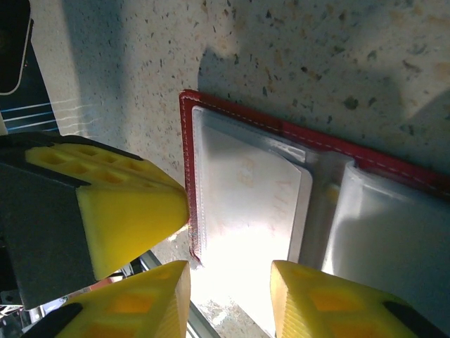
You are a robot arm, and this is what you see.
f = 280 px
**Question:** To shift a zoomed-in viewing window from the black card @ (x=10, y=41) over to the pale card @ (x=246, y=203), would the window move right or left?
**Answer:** right

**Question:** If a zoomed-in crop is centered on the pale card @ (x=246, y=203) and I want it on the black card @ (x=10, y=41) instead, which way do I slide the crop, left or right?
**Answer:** left

